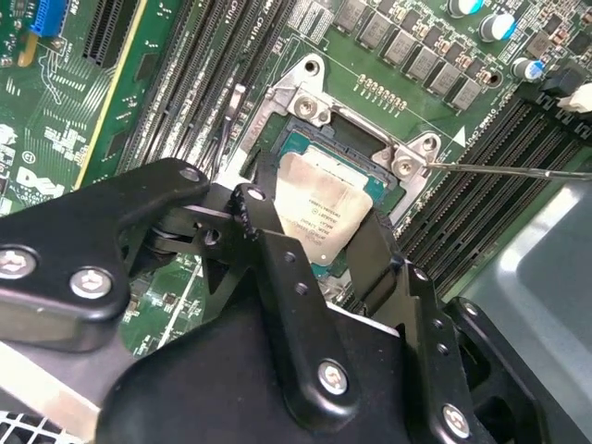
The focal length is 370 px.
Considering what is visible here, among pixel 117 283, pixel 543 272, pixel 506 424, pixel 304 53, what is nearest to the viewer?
pixel 117 283

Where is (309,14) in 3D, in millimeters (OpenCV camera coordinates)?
(5, -73, 129)

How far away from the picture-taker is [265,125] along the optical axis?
0.145 m

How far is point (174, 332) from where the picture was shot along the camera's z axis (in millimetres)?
194

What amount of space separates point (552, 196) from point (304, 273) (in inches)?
5.44

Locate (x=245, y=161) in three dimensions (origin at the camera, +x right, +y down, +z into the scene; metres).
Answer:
(-0.020, -0.024, 0.152)

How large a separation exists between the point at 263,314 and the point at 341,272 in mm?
103

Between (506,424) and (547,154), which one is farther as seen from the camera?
(547,154)

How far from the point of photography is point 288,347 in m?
0.066

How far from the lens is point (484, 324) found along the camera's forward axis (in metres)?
0.113

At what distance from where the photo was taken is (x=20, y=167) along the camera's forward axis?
153 millimetres

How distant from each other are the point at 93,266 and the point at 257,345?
0.033 metres

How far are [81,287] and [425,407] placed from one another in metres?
0.065

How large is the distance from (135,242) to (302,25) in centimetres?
9.5

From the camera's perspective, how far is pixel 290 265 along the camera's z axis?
8.6cm

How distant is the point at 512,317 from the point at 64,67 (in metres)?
0.206

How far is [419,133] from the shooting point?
148mm

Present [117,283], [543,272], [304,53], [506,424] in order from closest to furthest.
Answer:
[117,283] < [506,424] < [304,53] < [543,272]

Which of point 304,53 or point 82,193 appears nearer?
point 82,193

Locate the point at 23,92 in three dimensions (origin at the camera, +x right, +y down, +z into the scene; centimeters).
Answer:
(-10.5, -4.9, 14.0)

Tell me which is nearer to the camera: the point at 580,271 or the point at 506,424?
the point at 506,424

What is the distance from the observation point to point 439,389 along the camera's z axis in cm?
7.4

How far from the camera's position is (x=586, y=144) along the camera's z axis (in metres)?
0.146
